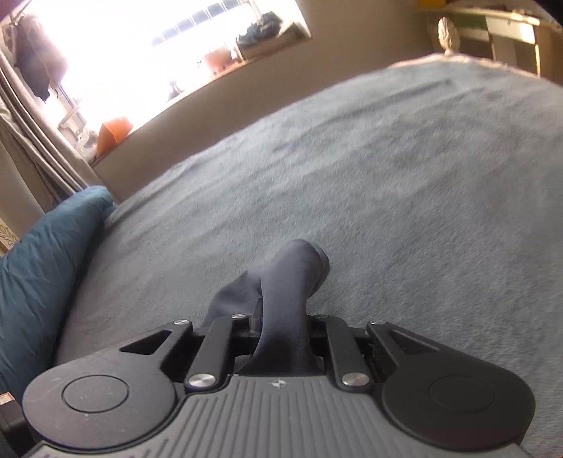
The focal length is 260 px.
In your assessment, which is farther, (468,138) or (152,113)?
(152,113)

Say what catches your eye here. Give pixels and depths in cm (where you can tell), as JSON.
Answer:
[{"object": "bright window", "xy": [140, 60]}, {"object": "teal pillow", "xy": [42, 268]}, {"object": "grey blanket", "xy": [405, 183], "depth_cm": 28.6}]

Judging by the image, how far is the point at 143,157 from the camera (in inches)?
47.87

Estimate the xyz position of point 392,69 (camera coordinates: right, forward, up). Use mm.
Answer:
(316, 562, 483)

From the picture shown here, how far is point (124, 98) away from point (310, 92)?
54.40 inches

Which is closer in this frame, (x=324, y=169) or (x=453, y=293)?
(x=453, y=293)

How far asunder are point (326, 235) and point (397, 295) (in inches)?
4.27

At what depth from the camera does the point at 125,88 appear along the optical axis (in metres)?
1.430

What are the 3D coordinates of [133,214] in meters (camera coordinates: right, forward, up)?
(-0.382, 0.604, 0.071)

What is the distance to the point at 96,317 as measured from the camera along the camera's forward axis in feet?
1.242

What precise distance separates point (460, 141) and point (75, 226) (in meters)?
0.798

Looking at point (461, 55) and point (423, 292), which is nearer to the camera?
point (423, 292)

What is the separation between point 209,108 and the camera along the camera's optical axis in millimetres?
1148

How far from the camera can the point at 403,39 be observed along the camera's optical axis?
3.093 ft

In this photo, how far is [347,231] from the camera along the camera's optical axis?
0.279 metres

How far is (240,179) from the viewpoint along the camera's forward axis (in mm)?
462

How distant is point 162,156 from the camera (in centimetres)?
123.7

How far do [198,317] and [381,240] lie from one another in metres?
0.218
